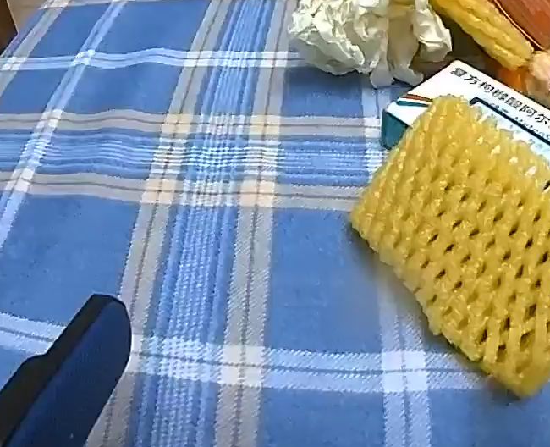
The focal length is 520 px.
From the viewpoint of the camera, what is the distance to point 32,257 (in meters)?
0.18

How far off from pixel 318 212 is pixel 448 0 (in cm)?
10.2

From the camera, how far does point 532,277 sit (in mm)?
134

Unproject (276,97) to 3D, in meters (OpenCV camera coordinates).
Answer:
(0.000, -0.055, 0.226)

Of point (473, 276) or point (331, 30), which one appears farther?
point (331, 30)

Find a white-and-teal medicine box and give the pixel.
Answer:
(520, 127)

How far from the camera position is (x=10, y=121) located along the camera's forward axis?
0.759ft

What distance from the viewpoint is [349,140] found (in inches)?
8.11

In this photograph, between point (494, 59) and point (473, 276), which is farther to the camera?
point (494, 59)

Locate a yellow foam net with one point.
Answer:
[485,240]

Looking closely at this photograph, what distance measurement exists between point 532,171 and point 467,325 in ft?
0.16

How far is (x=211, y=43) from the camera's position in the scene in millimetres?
256

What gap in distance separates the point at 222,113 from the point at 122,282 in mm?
89

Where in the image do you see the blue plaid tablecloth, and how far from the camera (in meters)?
(191, 234), 0.184 meters

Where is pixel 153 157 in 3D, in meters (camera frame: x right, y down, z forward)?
(-0.050, -0.026, 0.209)

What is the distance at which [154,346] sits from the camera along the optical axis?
6.23 inches

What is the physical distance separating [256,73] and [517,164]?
0.14 m

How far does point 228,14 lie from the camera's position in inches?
10.74

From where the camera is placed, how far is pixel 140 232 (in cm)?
18.6

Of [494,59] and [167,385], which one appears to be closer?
[167,385]
